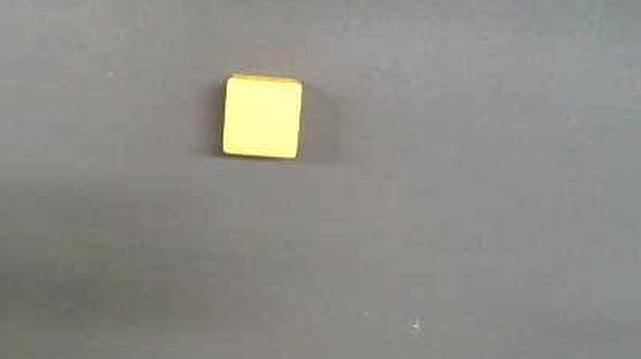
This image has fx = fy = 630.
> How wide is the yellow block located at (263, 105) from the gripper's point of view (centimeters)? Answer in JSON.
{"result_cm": 5.1}
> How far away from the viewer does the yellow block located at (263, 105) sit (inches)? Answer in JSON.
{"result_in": 16.7}
